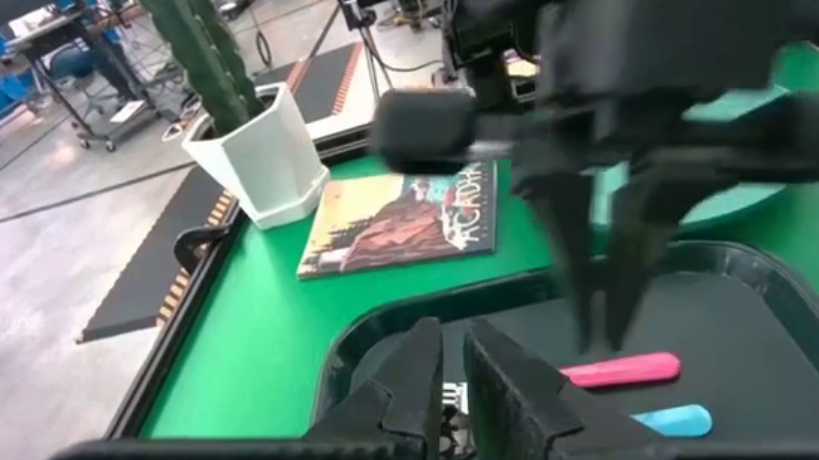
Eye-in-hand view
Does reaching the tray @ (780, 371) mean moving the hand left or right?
right
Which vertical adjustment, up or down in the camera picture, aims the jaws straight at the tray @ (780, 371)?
down
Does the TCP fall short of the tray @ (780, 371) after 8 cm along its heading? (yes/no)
Yes.
